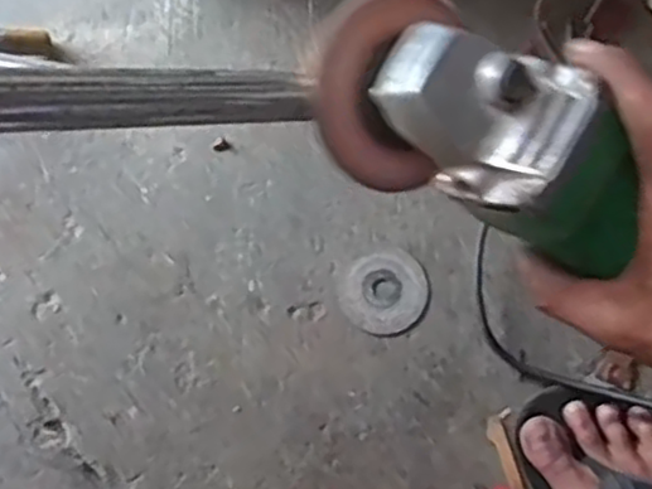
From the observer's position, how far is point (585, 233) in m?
0.343

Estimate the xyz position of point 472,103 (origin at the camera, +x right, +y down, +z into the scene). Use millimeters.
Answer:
(58, -55, 332)

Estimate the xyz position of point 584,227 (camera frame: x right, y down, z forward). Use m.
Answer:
(0.104, -0.007, 0.340)

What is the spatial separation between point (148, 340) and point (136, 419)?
0.060m

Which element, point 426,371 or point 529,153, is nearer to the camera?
point 529,153

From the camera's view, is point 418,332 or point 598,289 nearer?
point 598,289

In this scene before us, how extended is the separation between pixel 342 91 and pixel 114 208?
36.5cm

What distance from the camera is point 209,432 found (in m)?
0.649

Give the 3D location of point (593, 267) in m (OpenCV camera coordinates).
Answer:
(0.115, 0.010, 0.362)

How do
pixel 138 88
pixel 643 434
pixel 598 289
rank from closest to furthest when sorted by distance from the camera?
pixel 138 88, pixel 598 289, pixel 643 434

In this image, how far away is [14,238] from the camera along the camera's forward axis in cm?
67.3

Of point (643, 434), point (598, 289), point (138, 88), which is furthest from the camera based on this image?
point (643, 434)

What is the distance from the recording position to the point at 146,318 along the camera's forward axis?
666 mm

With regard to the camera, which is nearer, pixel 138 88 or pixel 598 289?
pixel 138 88

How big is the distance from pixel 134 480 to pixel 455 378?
0.852ft

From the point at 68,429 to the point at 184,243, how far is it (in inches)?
6.61

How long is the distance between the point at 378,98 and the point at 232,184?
361 millimetres

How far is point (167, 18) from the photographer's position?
71.6cm

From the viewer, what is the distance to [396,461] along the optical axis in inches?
25.48

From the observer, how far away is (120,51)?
27.95 inches

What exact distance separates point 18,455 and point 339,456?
244 mm

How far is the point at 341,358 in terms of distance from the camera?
0.663 meters

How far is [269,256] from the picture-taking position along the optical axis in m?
0.678
